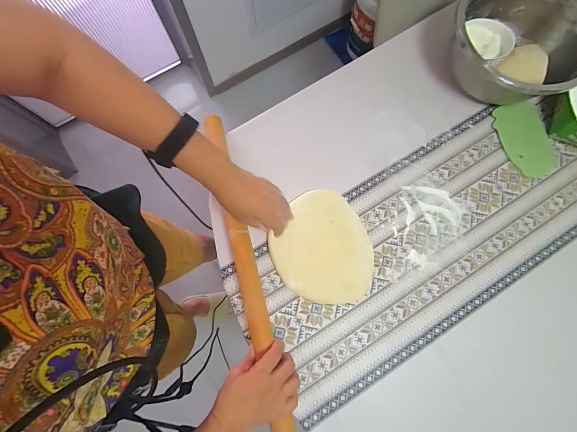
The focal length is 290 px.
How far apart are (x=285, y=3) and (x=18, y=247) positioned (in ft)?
4.828

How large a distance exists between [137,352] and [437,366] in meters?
0.651

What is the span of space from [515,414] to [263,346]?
521 mm

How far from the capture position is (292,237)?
0.521 metres

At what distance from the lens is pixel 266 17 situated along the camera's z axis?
4.292 feet

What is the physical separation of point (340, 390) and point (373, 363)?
69mm

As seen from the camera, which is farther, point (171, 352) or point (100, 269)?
point (171, 352)

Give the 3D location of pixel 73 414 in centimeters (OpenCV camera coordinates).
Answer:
(-16.4, 15.2, 21.9)

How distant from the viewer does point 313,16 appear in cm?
137.0

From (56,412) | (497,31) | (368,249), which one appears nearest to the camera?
(56,412)

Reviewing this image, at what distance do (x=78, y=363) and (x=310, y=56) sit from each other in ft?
5.359

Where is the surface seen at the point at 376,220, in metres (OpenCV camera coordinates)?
(0.163, 0.008, 0.533)

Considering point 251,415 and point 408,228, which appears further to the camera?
point 408,228

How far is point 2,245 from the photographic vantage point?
6.83 inches

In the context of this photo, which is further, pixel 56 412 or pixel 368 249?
pixel 368 249

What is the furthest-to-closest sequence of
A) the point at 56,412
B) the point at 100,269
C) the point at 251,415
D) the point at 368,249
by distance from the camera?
the point at 368,249 > the point at 251,415 > the point at 100,269 > the point at 56,412

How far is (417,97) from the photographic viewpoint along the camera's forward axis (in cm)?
57.8

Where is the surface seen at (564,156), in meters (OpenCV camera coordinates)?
(0.544, -0.117, 0.567)

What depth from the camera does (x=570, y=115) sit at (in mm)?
516

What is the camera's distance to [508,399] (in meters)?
0.569

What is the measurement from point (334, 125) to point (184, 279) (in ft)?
3.171

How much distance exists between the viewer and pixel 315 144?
593mm

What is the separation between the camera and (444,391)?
63.5cm
